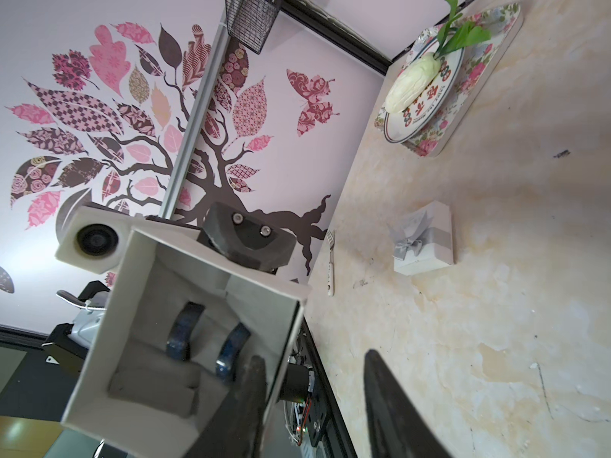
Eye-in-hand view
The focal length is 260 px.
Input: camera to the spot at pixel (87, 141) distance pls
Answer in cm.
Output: 65.0 cm or so.
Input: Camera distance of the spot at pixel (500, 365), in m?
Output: That's 0.229 m.
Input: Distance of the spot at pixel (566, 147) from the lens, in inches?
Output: 8.9 in.
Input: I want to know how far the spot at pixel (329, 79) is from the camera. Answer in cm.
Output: It's about 72.9 cm away.
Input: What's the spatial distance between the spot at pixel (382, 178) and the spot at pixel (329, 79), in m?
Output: Approximately 0.365 m.
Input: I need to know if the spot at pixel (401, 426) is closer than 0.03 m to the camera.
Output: nope
